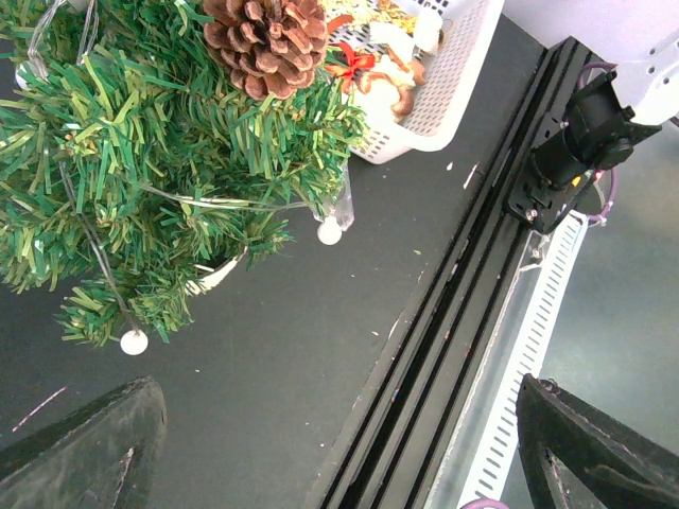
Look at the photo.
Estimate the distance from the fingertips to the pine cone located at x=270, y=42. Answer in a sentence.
The separation between the fingertips and the pine cone located at x=270, y=42 measures 4.4 in.
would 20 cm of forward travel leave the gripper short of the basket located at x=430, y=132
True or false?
true
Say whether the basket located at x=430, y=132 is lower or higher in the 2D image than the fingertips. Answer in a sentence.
In the 2D image, the basket located at x=430, y=132 appears higher than the fingertips.
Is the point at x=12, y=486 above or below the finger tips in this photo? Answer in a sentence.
In the photo, the point at x=12, y=486 is below the finger tips.
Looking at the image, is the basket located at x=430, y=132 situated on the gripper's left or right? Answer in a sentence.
To bring the tool in line with the basket located at x=430, y=132, nudge it right.
